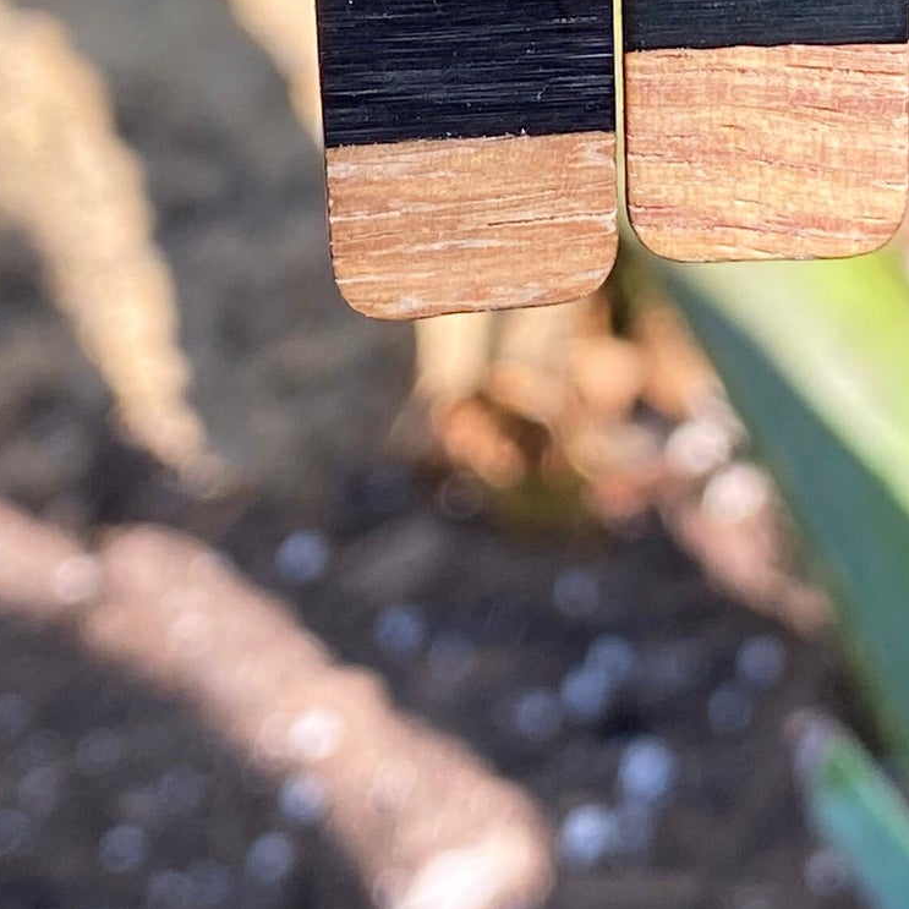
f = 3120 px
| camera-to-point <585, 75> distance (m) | 0.138 |
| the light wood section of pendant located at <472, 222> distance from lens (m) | 0.139 |
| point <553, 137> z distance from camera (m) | 0.138 |
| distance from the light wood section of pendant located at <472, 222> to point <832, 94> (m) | 0.017 |
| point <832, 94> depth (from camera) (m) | 0.138 |
